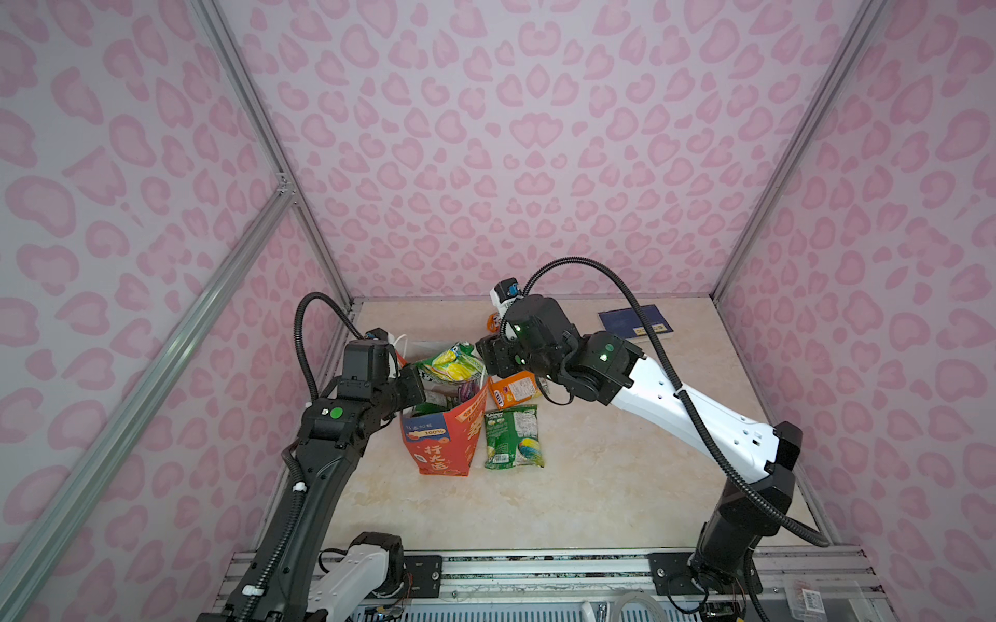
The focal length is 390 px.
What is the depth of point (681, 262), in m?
1.176
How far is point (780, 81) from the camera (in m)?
0.813
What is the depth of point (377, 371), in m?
0.565
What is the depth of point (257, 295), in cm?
85.8
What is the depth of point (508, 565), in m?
0.772
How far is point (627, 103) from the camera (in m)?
0.849
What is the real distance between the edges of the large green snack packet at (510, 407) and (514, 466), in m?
0.140
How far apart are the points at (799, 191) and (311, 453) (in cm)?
113.6
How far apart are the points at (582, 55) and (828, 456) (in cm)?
101.1
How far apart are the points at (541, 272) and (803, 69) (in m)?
0.744
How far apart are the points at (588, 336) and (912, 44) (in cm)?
76.5
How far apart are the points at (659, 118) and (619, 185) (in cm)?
16.9
